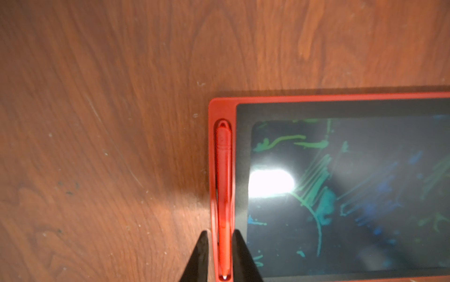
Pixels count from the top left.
**Question:** Relative to where the hand is now, is the red-framed writing tablet at 242,170 left or right? Return JSON.
**Answer:** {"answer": "right"}

**Question:** What horizontal-and-vertical displacement aligns the gripper with the red stylus at 224,195? In millimeters, please. Return JSON. Use signs: + is left and down.
**Answer:** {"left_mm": -1, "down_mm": -19}

**Question:** Looking at this wrist-camera photo, should the end effector go up or down to be pointed right at the red-framed writing tablet at 242,170? Return JSON.
**Answer:** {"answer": "up"}

**Question:** What forward advance puts the fingertips level with the red stylus at 224,195? In millimeters, please. Return JSON.
**Answer:** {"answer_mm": 11}

